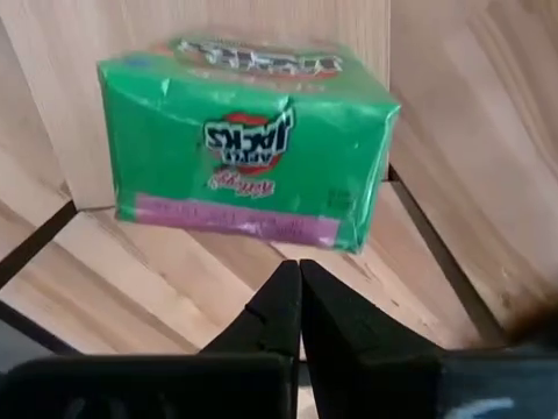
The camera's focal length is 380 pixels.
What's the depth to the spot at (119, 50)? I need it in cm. 19.6 cm
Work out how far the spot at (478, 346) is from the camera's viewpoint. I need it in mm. 351 mm
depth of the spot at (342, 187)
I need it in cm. 9.2 cm
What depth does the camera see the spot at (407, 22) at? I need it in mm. 229 mm
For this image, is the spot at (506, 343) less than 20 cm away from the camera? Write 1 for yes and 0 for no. 0
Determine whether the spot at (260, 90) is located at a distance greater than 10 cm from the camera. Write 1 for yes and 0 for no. 0
